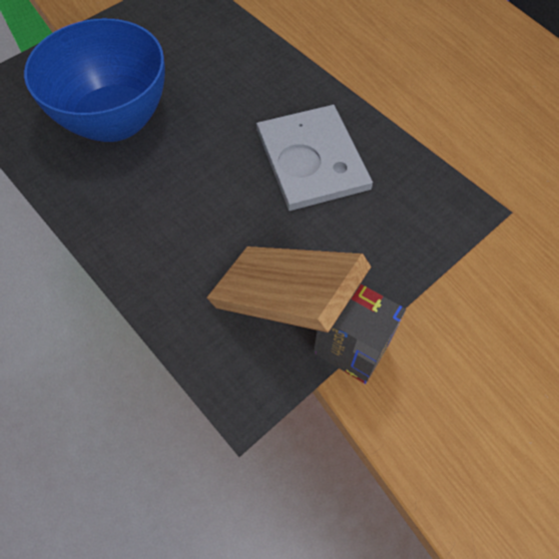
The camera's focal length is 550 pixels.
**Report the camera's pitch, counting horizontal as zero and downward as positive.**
approximately 62 degrees

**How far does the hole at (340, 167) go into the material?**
approximately 0.8 cm

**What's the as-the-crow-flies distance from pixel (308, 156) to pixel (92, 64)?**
approximately 28.1 cm

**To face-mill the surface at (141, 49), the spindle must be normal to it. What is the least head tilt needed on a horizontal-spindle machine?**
approximately 17 degrees

